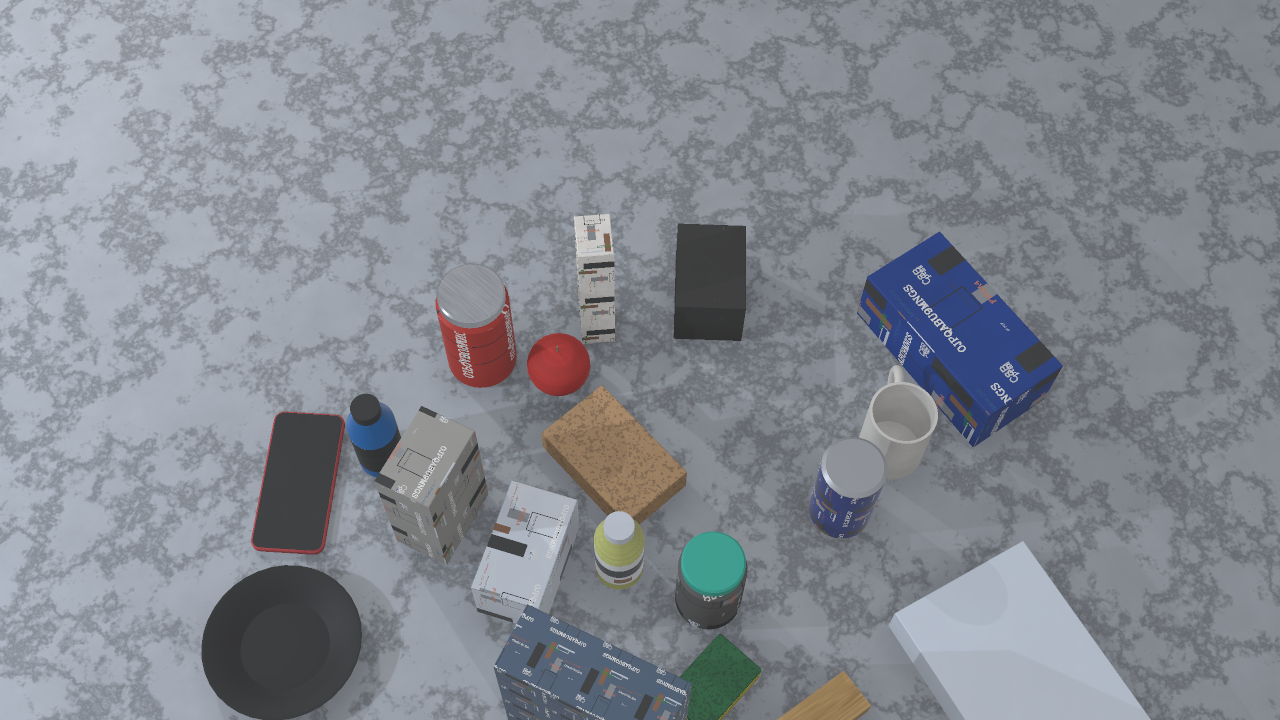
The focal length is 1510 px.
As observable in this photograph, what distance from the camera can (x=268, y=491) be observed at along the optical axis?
5.237 ft

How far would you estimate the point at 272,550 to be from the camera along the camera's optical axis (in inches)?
61.73

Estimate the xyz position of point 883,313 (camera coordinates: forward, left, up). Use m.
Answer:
(1.651, -0.267, 0.051)

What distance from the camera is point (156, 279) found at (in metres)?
1.722

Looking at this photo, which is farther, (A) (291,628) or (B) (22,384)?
(B) (22,384)

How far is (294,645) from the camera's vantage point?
5.002 feet

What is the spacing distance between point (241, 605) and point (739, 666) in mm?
509

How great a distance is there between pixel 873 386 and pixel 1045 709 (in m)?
0.396

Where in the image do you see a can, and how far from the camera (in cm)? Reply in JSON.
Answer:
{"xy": [847, 487], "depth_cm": 148.2}

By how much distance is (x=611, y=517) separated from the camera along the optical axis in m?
1.469

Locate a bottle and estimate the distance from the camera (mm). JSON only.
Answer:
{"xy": [619, 551], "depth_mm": 1477}

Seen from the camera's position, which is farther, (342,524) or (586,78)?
(586,78)

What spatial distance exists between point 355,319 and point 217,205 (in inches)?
9.11

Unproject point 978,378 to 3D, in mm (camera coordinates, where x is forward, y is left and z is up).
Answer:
(1581, -355, -19)

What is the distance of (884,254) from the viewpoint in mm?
1747

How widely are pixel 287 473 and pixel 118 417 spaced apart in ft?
0.673

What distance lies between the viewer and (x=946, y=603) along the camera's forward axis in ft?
4.957

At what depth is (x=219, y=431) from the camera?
1.636 meters

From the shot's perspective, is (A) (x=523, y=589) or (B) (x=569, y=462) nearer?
(A) (x=523, y=589)
